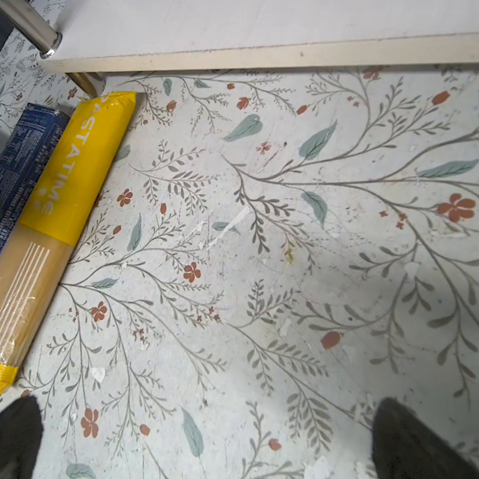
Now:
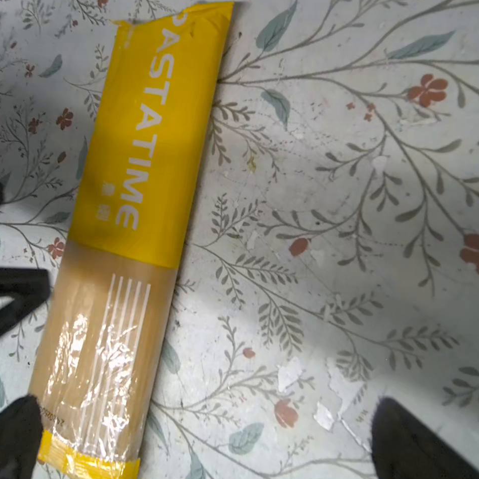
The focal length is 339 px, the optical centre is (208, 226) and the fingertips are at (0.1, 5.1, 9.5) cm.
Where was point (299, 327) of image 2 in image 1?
[328, 424]
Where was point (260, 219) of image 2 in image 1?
[294, 307]
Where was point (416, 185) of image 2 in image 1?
[448, 294]
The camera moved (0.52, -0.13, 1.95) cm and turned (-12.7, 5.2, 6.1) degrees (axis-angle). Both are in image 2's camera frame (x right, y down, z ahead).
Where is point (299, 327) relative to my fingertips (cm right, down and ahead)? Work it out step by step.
Match in image 1: (328, 424)
Lens distortion: small
With the camera's turn undone = (328, 424) rotated by (12.7, -5.2, -6.1) degrees = (299, 319)
Shift in y = 319 − 327 = -8 px, too small to triangulate
Estimated depth ≈ 17.6 cm
Right of the camera ≈ 4.7 cm
Down from the camera ≈ 4.9 cm
Offset = (right, down, depth) − fingertips = (4.7, 4.9, 17.6) − (0.1, 5.1, 9.5) = (4.6, -0.2, 8.1) cm
Between the fingers? no
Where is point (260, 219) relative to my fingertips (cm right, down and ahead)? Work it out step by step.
Match in image 1: (294, 307)
Lens distortion: small
With the camera's turn undone = (294, 307) rotated by (12.7, -5.2, -6.1) degrees = (264, 222)
Shift in x = 264 − 260 = 4 px, too small to triangulate
Estimated depth ≈ 19.2 cm
Right of the camera = (x − centre x) × depth ÷ focal length = (260 − 208) × 19.2 ÷ 339 = 2.9 cm
Down from the camera = (y − centre y) × depth ÷ focal length = (219 − 226) × 19.2 ÷ 339 = -0.4 cm
Offset = (right, down, depth) − fingertips = (2.9, -0.4, 19.2) − (0.1, 5.1, 9.5) = (2.8, -5.5, 9.7) cm
Between the fingers? no
